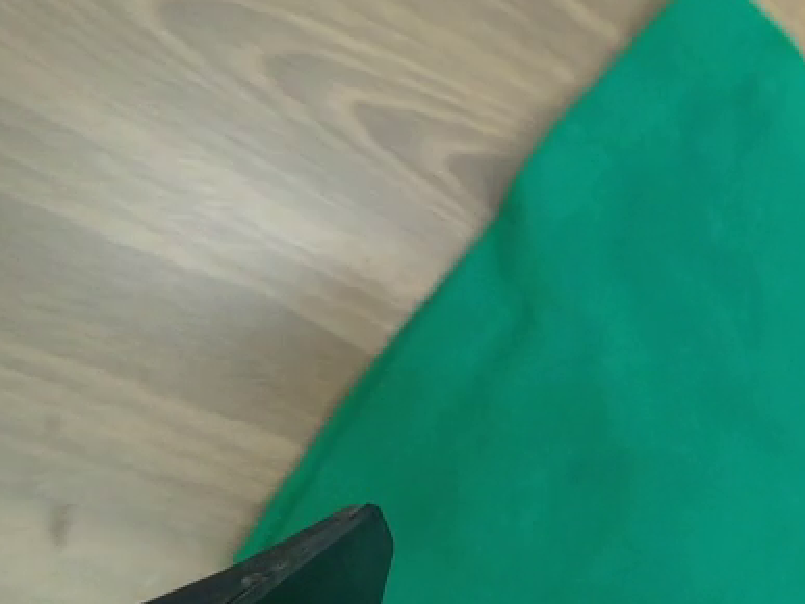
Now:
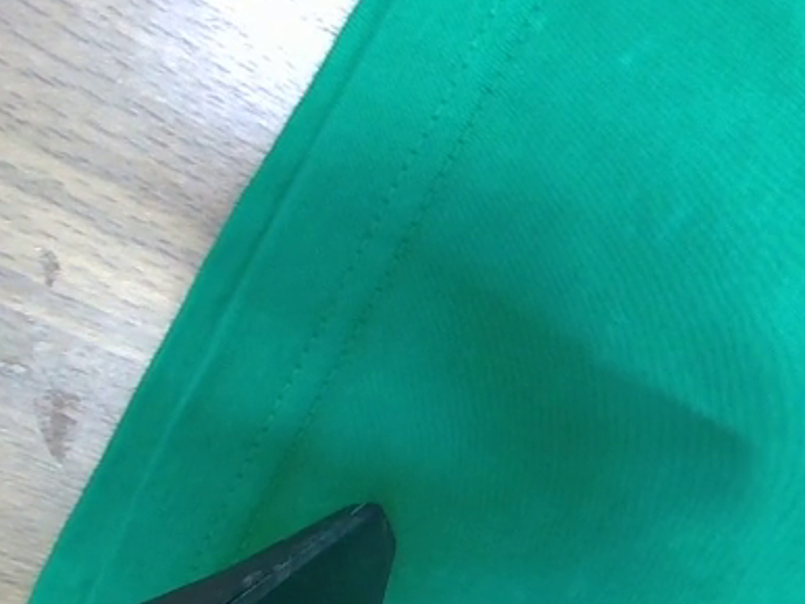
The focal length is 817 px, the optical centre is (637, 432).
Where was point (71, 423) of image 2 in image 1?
[69, 524]
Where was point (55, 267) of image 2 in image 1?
[54, 423]
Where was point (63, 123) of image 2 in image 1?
[61, 334]
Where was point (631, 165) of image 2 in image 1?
[431, 322]
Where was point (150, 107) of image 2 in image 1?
[116, 318]
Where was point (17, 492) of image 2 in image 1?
[29, 574]
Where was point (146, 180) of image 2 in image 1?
[114, 362]
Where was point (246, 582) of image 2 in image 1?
on the gripper
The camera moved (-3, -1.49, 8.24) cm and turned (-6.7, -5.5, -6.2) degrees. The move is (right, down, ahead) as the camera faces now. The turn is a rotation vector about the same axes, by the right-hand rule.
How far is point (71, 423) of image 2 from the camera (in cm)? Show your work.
Same point in image 1: (69, 524)
Lens distortion: too large to triangulate
Depth by eye ≈ 13.5 cm
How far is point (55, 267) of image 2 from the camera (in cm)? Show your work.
Same point in image 1: (54, 423)
Lens distortion: too large to triangulate
Depth by eye ≈ 12.8 cm
